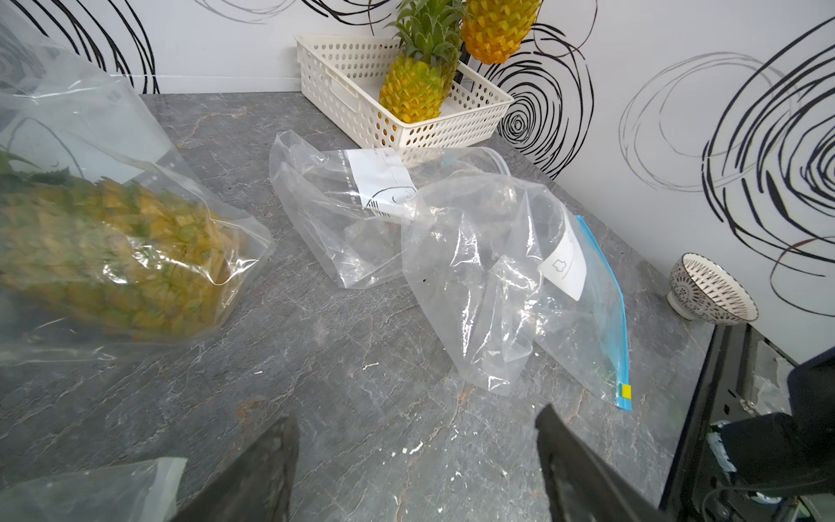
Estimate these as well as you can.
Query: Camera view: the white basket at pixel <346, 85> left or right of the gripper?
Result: Going by the photo, left.
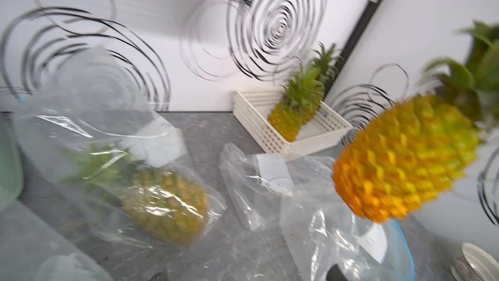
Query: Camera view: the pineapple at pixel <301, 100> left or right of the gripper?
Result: Going by the photo, right.
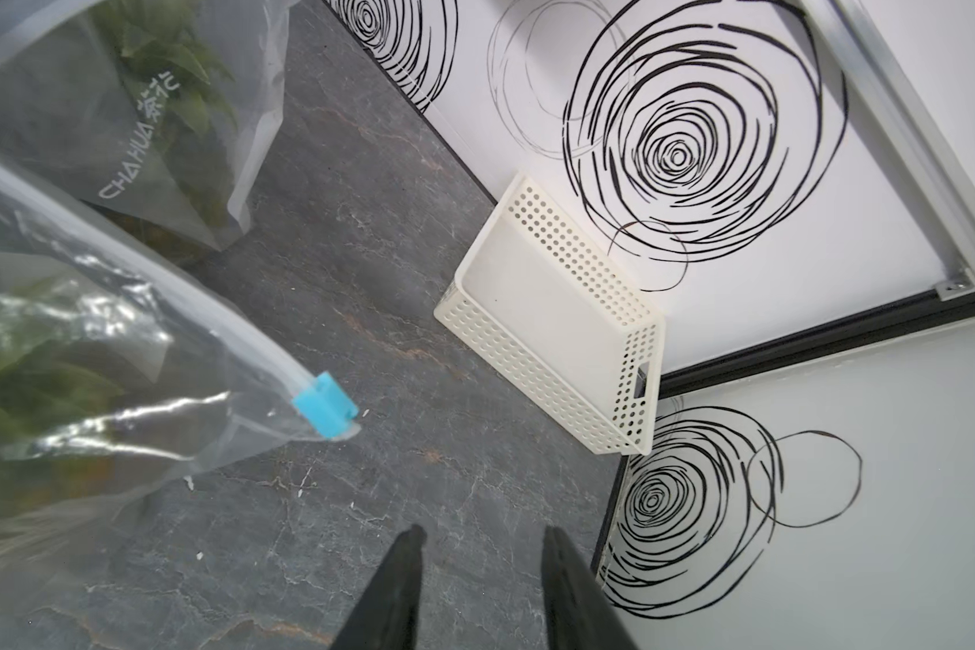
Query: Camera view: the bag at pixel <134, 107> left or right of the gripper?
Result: Going by the photo, left.
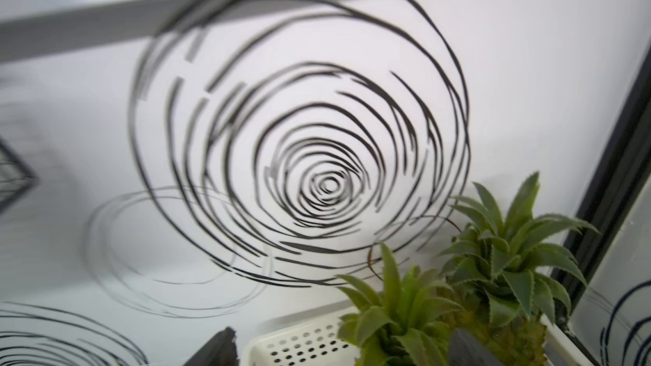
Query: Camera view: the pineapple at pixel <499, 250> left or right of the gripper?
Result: Going by the photo, right.
